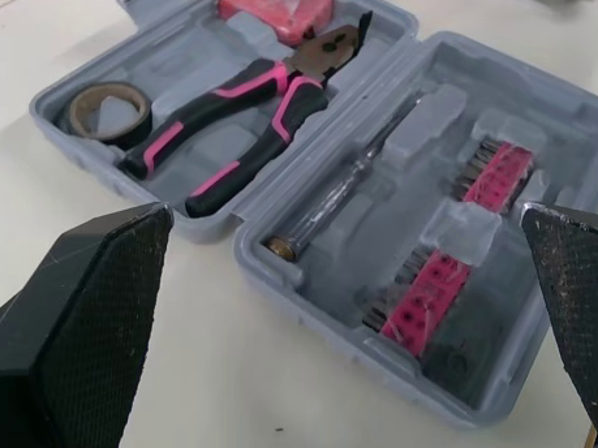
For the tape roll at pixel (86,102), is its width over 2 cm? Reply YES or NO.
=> YES
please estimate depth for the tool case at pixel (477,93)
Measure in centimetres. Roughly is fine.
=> 29
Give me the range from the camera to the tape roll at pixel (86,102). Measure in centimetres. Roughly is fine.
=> 26
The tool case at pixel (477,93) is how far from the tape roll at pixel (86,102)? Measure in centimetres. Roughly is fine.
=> 21
